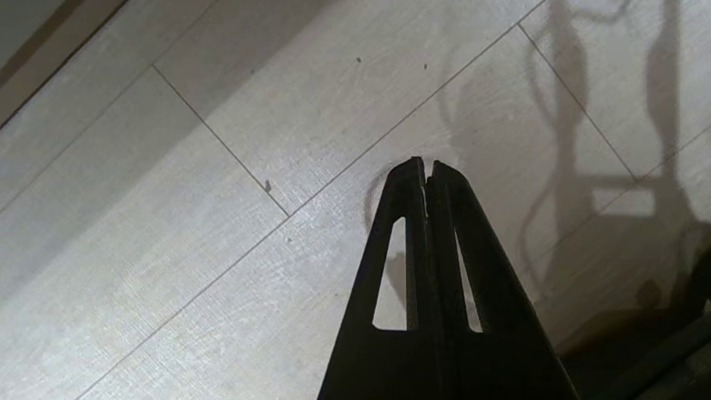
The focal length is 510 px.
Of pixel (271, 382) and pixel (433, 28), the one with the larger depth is pixel (271, 382).
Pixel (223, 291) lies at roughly 0.542 m from the camera.
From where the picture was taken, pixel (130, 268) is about 0.543 m away.
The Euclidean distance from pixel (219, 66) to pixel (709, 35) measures 0.462 m.
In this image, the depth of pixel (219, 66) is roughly 0.491 m.
